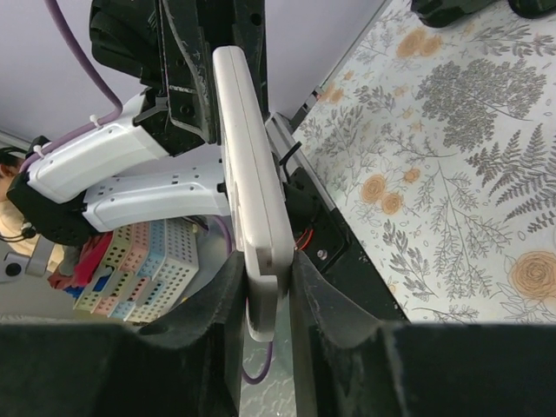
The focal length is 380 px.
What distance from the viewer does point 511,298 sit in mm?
309

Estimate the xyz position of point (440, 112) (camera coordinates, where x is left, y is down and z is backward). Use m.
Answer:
(-0.189, -0.112, -0.440)

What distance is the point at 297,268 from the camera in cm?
11.9

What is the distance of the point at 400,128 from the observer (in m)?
0.48

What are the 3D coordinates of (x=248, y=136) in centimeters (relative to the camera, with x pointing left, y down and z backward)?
(1.2, -2.8, -14.6)

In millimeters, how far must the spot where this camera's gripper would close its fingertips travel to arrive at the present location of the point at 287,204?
361

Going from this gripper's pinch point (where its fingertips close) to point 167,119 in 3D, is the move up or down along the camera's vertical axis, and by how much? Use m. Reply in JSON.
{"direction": "up", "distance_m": 0.106}

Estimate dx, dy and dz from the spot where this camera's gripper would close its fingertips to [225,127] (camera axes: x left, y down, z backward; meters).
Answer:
(0.019, -0.054, -0.009)

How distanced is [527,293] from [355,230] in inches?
8.20

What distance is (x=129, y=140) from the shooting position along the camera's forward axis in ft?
1.27

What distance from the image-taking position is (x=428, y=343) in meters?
0.03

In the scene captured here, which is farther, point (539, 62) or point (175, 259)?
point (175, 259)

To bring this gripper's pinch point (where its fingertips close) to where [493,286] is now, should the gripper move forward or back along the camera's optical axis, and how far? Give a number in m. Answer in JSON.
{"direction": "forward", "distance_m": 0.174}

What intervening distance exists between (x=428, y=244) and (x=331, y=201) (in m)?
0.18

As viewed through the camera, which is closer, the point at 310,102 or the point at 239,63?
the point at 239,63

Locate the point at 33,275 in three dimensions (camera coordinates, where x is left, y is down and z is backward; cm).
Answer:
(44.0, 12.1, -66.0)

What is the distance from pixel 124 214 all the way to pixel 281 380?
299 millimetres

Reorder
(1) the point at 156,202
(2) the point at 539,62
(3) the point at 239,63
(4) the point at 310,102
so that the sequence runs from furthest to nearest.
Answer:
(4) the point at 310,102 > (1) the point at 156,202 > (2) the point at 539,62 > (3) the point at 239,63

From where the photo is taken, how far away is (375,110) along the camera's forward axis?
0.54 m

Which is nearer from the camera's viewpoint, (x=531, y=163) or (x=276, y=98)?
(x=531, y=163)

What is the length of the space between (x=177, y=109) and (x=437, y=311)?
0.956ft

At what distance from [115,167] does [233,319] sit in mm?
390

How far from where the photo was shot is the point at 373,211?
466mm

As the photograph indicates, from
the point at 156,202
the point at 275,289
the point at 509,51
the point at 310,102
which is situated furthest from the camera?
the point at 310,102

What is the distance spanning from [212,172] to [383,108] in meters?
0.25

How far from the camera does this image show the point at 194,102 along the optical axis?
0.813ft

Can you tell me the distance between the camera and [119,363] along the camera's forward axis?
3.2 cm
